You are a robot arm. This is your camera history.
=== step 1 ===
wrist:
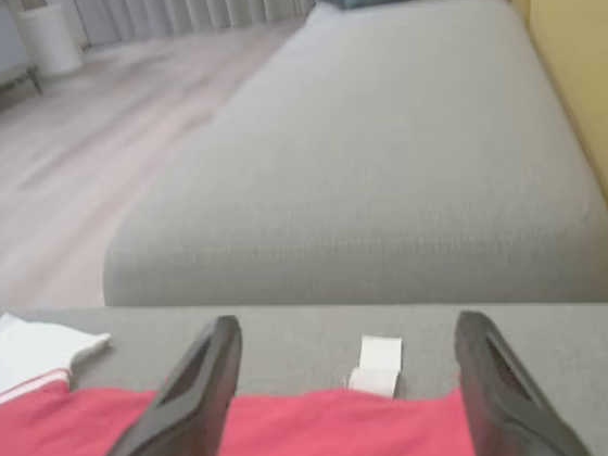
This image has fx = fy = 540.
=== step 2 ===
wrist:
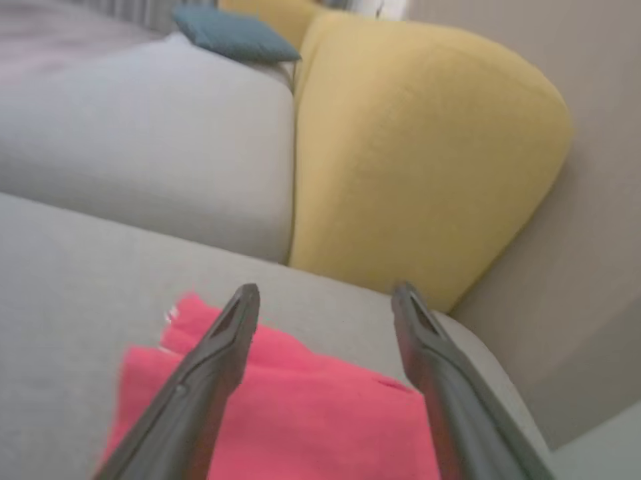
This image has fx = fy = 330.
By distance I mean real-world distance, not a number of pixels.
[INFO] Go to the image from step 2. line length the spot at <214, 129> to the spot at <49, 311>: 0.532m.
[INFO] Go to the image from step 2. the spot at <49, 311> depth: 0.239m.
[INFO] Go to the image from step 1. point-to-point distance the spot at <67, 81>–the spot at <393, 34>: 2.570m.
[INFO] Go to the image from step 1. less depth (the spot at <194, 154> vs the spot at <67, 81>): The spot at <194, 154>.
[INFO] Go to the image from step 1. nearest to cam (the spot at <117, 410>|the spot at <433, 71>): The spot at <117, 410>.
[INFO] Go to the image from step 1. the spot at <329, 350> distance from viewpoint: 0.340m.
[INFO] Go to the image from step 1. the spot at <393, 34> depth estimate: 1.102m.
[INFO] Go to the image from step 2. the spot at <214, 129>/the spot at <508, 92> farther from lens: The spot at <214, 129>.
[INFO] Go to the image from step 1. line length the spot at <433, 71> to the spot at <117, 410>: 0.715m.
